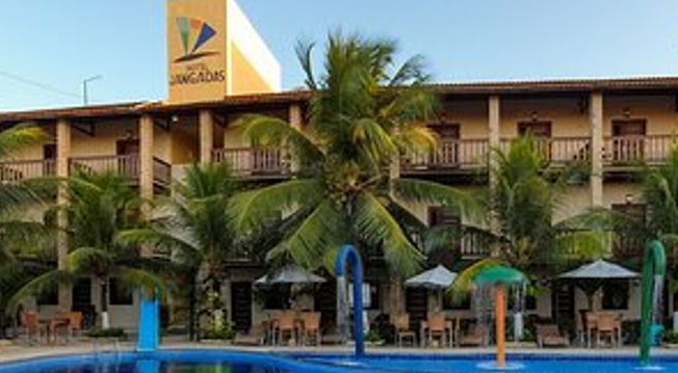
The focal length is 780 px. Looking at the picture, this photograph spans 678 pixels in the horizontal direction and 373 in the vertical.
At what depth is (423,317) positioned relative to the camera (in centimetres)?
2068

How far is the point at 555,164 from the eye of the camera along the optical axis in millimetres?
19652

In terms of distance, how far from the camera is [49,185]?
58.6ft

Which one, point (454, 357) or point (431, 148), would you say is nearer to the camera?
point (454, 357)

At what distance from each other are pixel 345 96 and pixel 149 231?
18.0 feet

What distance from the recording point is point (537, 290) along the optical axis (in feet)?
54.3

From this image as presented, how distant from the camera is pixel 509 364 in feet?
46.2

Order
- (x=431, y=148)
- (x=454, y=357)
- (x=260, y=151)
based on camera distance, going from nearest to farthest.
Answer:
(x=454, y=357)
(x=431, y=148)
(x=260, y=151)

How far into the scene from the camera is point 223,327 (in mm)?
18753

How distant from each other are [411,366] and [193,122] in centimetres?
1258

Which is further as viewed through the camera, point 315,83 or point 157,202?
point 157,202

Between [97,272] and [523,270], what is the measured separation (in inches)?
397

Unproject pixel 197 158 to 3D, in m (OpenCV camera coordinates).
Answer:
(-4.41, -0.89, 25.05)

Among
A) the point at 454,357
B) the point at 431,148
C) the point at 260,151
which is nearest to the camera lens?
the point at 454,357

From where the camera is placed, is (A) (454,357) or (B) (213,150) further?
(B) (213,150)

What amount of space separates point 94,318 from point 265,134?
29.7 ft

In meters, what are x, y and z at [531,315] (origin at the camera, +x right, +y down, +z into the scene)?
(4.98, 3.33, 19.74)

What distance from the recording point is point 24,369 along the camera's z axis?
49.9ft

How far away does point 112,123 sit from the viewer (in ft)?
79.7

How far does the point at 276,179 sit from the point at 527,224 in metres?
7.44

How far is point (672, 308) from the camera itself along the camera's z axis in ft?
58.5

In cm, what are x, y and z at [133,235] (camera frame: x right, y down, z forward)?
(-453, 109, 1791)

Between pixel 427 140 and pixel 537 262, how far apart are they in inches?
143
